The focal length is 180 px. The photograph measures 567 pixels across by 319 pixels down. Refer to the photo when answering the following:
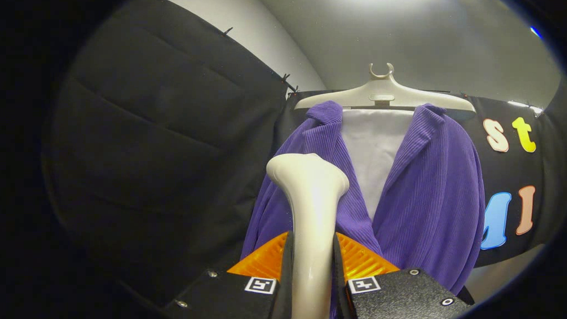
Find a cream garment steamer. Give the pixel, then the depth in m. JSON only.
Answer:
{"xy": [309, 197], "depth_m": 0.146}

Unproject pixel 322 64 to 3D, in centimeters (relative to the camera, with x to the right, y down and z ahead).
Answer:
(58.1, -179.8, 255.2)

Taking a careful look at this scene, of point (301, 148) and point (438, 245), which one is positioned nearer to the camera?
point (438, 245)

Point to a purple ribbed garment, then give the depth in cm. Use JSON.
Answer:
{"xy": [428, 192], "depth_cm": 16.1}

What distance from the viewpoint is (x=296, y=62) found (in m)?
2.229

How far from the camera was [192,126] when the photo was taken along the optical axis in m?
0.683

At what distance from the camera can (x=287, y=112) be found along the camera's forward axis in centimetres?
112.3

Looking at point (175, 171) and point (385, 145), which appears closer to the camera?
point (385, 145)

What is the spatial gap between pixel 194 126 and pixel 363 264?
2.546 ft

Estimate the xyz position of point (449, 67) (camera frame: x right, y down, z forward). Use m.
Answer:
(2.202, -1.479, 1.345)

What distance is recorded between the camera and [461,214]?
12.9cm

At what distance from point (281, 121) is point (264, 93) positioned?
0.766ft

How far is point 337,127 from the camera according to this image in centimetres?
26.2

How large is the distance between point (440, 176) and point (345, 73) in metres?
3.076

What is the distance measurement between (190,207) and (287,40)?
2.500 meters

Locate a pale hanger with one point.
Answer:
[384, 95]

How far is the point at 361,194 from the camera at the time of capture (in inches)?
8.49

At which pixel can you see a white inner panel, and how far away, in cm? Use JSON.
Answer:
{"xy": [376, 153], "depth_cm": 23.6}

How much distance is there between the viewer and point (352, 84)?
281.3cm

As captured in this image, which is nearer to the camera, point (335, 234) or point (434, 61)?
point (335, 234)

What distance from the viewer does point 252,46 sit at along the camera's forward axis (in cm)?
148.5
